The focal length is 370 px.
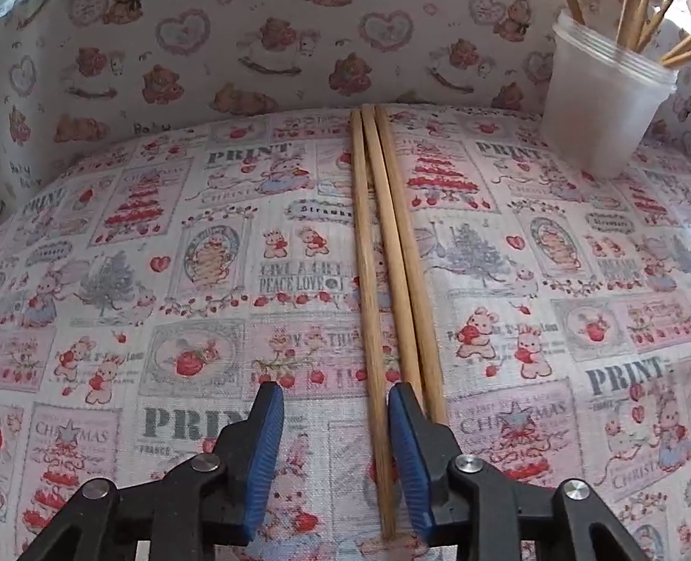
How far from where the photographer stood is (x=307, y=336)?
141mm

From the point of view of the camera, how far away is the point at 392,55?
0.735 feet

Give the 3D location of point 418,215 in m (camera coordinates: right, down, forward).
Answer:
(0.036, -0.032, 0.177)

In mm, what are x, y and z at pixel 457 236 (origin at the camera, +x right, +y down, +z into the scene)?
(53, -21, 170)

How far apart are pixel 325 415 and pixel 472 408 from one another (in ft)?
0.17

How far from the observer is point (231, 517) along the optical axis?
0.06m

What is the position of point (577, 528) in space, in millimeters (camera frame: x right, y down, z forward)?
(44, 45, 47)

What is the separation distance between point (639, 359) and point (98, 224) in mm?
297

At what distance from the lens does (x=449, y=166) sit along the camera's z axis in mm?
203

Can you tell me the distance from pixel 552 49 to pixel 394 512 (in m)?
0.32

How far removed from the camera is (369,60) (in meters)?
0.23

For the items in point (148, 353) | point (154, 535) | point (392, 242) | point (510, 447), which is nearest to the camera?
point (154, 535)

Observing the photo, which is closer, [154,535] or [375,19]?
[154,535]

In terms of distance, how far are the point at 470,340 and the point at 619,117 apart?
0.19 metres

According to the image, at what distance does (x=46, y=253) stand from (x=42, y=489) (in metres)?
0.14

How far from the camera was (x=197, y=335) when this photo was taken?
0.14 metres

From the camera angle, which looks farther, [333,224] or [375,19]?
[375,19]

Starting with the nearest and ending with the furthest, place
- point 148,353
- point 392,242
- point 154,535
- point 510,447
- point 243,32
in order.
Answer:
point 154,535 → point 510,447 → point 148,353 → point 392,242 → point 243,32

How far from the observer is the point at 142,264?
163 mm

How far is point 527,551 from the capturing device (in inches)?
3.45

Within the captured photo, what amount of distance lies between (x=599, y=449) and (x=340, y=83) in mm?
262

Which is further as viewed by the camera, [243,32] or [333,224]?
[243,32]

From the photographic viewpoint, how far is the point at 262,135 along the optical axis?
228 mm
